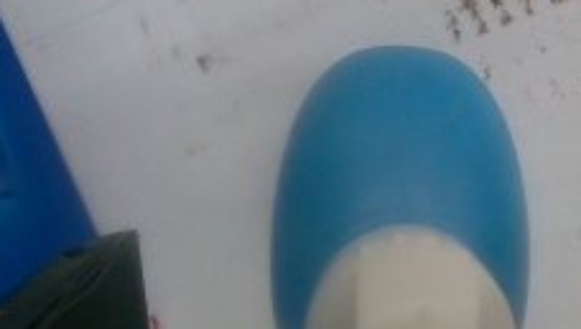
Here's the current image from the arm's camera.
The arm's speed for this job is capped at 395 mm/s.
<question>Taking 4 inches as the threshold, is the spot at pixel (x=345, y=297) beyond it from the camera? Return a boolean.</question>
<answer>false</answer>
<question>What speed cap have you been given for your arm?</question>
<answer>395 mm/s</answer>
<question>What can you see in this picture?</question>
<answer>I see a smooth, rounded object with a pale inset on a scuffed surface, with part of another item at the left edge and a dark piece in the lower left corner.</answer>
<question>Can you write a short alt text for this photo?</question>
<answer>A rounded two-tone object on a marked, pale surface.</answer>
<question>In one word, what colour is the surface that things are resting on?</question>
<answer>White</answer>
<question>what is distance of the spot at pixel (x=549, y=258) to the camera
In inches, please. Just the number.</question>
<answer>10.2</answer>
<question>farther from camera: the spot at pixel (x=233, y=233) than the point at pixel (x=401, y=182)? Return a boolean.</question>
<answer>true</answer>
